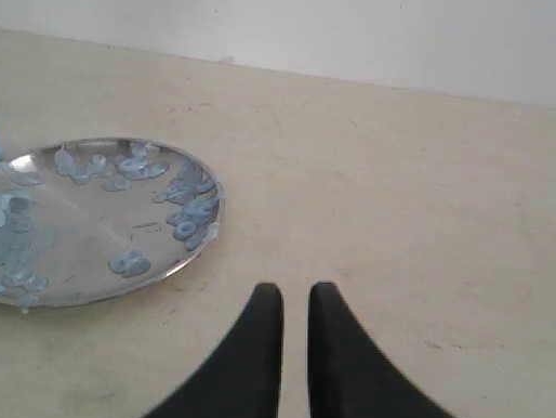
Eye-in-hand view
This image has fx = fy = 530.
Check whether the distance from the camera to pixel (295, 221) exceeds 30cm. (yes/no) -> yes
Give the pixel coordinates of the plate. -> (77, 232)
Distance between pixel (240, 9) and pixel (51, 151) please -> 29.7cm
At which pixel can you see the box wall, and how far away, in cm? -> not found
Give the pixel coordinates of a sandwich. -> not in the image
